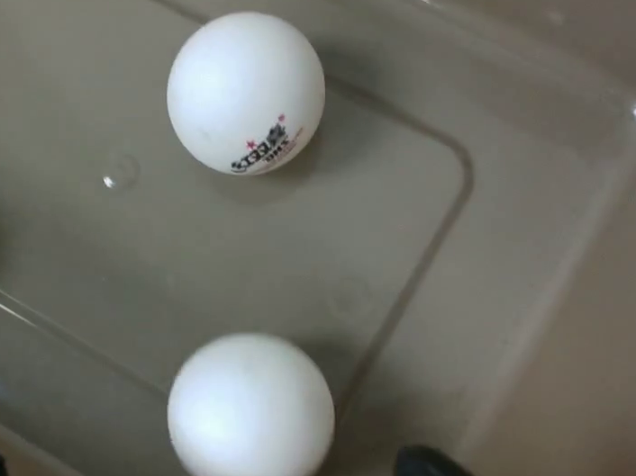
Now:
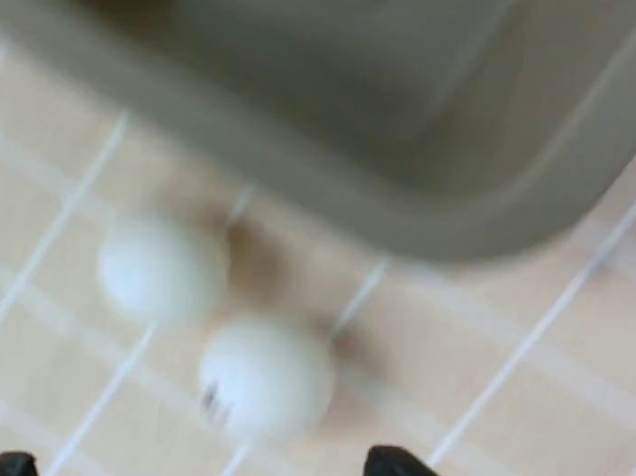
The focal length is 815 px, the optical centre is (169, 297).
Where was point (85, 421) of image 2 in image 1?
out of view
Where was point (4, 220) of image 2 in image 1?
out of view
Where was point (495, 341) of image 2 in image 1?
out of view
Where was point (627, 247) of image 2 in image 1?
out of view
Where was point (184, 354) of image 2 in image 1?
out of view
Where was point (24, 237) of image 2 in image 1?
out of view
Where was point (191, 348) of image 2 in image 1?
out of view
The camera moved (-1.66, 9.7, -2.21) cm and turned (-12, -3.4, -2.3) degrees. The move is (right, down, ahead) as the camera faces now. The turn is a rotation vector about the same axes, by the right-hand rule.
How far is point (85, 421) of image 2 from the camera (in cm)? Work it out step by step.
Match in image 1: out of view, so can't triangulate
Depth ~ 27.6 cm
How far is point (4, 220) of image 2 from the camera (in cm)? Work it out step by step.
Match in image 1: out of view, so can't triangulate
Depth ~ 27.7 cm
